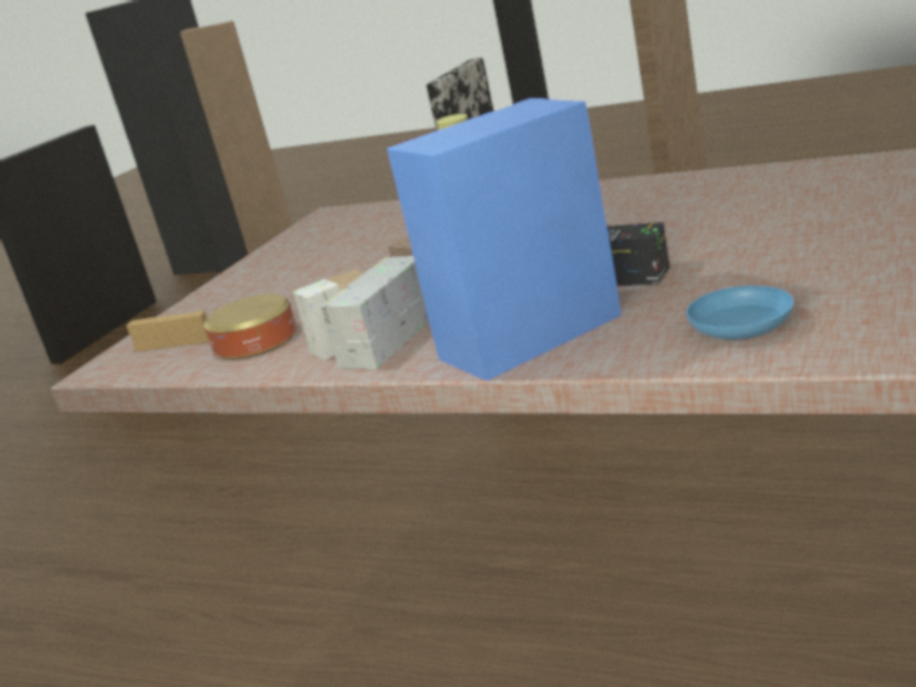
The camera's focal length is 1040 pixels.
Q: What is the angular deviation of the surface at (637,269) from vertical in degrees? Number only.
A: 0
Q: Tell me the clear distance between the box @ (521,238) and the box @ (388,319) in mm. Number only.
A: 52
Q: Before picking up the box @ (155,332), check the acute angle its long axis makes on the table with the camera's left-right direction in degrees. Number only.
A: 10
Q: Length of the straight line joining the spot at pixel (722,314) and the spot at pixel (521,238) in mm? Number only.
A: 174
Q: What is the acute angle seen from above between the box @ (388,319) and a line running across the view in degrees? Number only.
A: 63
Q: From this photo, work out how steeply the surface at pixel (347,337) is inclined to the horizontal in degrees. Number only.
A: 90
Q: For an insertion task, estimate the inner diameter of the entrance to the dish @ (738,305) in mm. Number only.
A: 78
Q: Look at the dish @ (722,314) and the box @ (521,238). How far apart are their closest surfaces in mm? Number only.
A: 68
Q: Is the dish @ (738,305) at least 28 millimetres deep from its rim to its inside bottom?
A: No.
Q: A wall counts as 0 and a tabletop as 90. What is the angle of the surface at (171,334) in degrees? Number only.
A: 0
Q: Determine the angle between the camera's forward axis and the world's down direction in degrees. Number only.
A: 68
